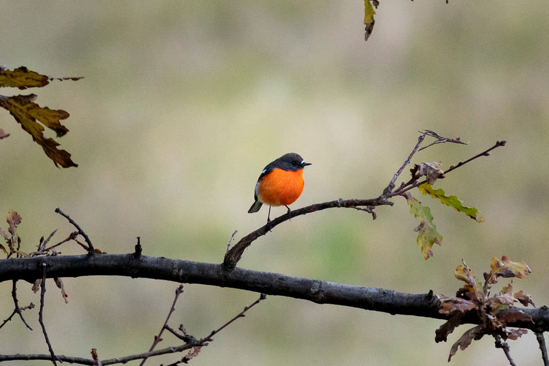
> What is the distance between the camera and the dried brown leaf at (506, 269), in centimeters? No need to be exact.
107
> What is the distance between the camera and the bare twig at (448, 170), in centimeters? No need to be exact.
94
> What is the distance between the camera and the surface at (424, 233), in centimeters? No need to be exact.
102
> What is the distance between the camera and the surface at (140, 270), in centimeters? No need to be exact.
109
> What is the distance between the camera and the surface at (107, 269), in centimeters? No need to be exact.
110
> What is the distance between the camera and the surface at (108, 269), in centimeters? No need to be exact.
110
